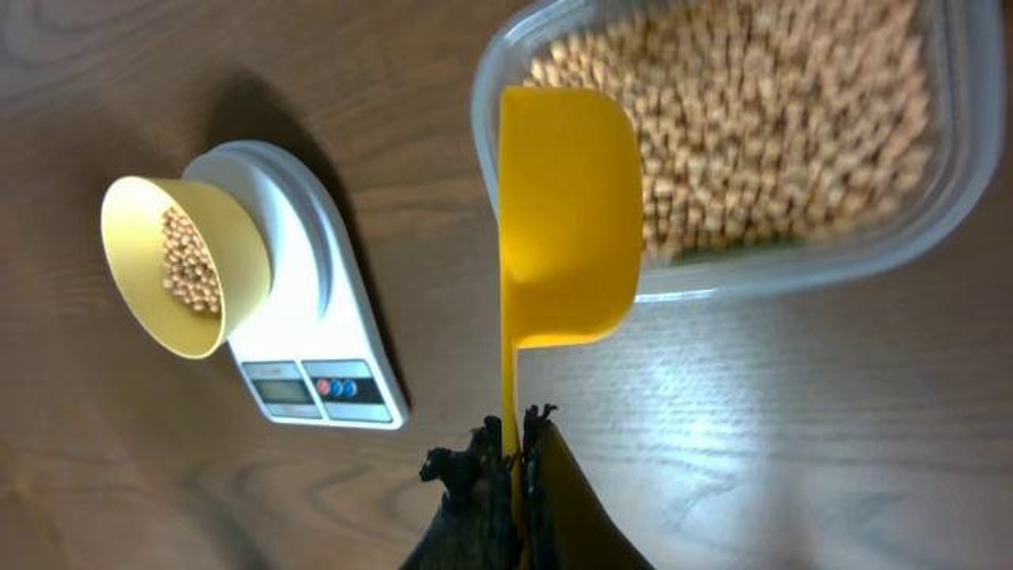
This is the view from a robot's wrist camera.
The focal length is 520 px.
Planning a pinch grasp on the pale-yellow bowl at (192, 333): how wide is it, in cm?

11.6 centimetres

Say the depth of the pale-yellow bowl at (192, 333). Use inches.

13.9 inches

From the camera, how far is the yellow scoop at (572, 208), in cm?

10.1 centimetres

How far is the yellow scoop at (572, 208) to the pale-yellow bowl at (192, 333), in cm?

34.3 centimetres

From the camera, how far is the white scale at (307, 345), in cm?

37.4 centimetres

